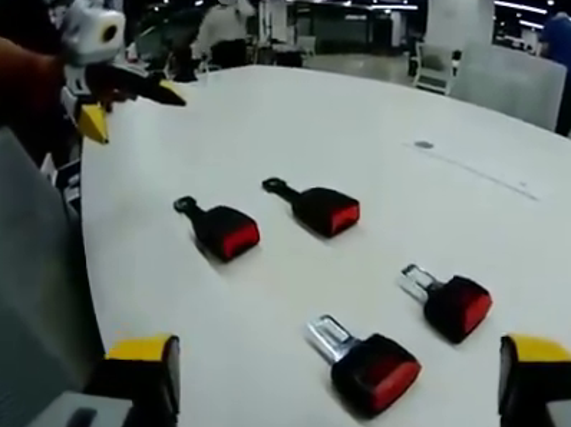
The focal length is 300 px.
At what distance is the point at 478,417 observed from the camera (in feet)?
0.472

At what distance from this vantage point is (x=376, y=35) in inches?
197.71

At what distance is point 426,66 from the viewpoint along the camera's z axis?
2390 millimetres

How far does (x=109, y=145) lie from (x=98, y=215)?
13.81 inches

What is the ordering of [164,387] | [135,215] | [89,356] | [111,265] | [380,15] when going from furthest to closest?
[380,15] > [135,215] > [111,265] > [89,356] > [164,387]

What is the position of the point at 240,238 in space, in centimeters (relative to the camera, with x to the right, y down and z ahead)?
(-4.5, 2.5, 29.8)

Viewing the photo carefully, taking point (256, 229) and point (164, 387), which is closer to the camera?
point (164, 387)

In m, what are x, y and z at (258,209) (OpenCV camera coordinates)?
(-0.033, -0.004, 0.378)

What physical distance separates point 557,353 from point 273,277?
0.241 metres

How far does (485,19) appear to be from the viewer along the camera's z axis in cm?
360.6

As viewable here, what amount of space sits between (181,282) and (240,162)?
0.891 feet

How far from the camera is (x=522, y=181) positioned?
42.3 cm

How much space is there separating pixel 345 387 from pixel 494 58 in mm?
1203

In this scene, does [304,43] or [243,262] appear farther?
[304,43]

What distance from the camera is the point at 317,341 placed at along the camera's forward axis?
0.721 ft

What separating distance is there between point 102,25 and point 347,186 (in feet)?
1.279

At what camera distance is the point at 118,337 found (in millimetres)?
221

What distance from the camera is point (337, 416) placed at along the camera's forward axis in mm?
167

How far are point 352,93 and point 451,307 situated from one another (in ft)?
2.919

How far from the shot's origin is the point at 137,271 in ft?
0.952

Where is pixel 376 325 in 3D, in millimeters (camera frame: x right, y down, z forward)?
(72, 93, 227)

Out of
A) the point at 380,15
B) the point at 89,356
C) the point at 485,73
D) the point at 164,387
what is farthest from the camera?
the point at 380,15

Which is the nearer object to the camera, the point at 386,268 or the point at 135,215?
the point at 386,268
